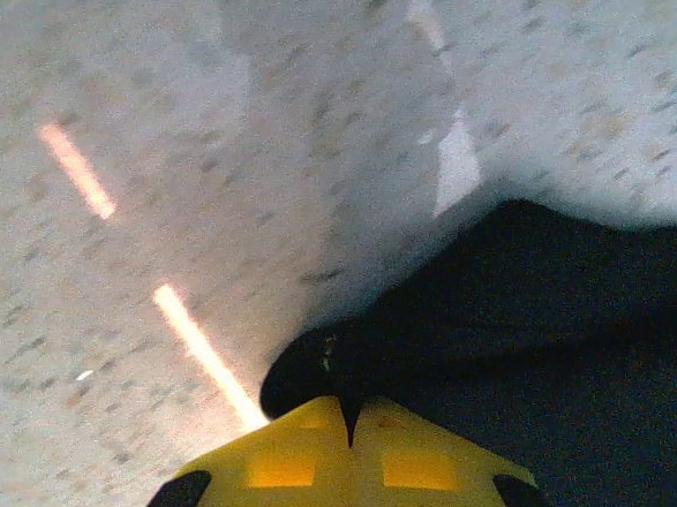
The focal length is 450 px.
How much distance separates the camera from pixel 456,282? [centimeters] 8.6 centimeters
What's the depth to pixel 279,363? [centimeters] 9.3 centimeters
Can you measure pixel 527,266 to pixel 279,363? [centimeters] 5.3 centimeters
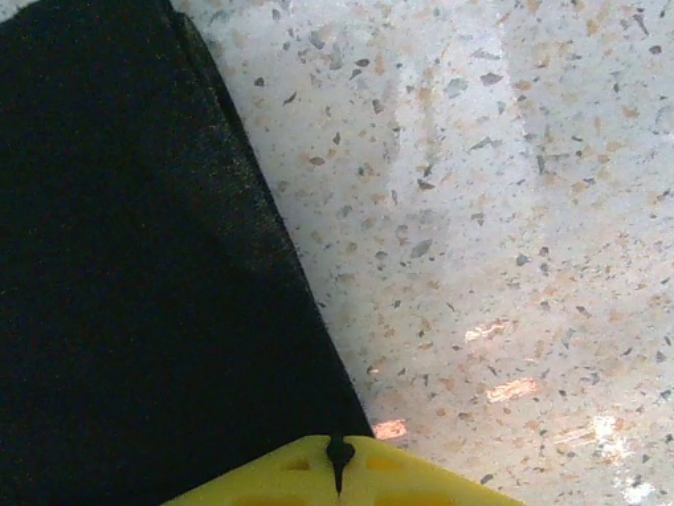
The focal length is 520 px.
How much distance separates the camera from pixel 213,428? [centimeters] 10.8 centimeters
What's the depth to pixel 23,39? [centimeters] 9.0 centimeters
Can you measure pixel 465,464 to pixel 213,428? [centimeters] 5.8 centimeters
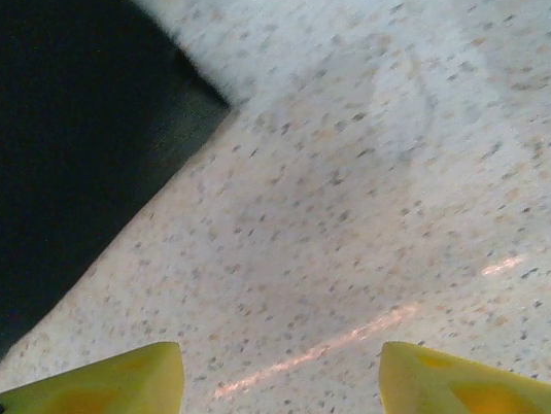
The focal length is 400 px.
How much distance separates the camera from pixel 46,242? [centimeters] 15.8 centimeters
What's the depth to pixel 402,21? [centimeters] 12.1 centimeters
Can you measure pixel 422,295 to pixel 127,211? [centimeters] 11.3 centimeters
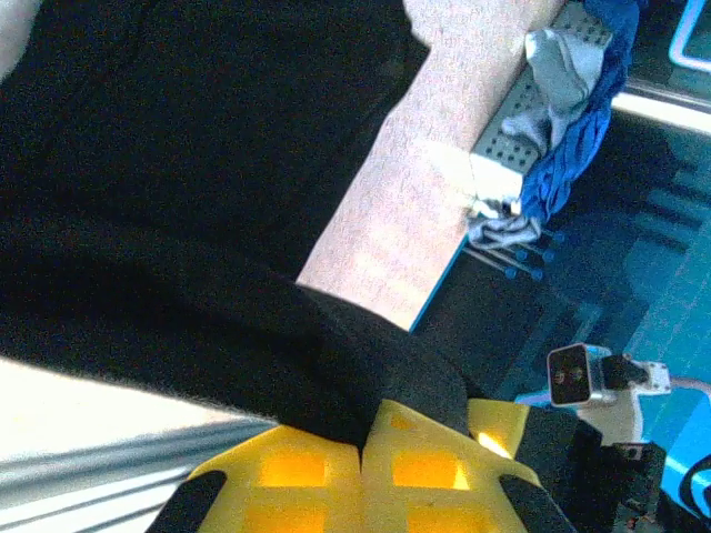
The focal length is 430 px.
How much distance separates the camera from pixel 32,429? [centimeters] 24.9 centimeters
What's the depth to pixel 281,177? [centimeters] 30.6 centimeters
Can you measure pixel 580,123 to pixel 281,177? [centimeters] 40.7 centimeters
